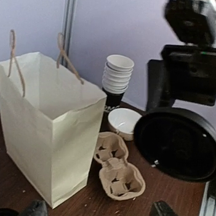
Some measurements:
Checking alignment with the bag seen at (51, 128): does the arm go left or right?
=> left
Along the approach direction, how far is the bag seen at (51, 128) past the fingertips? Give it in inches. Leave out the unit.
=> 6.9
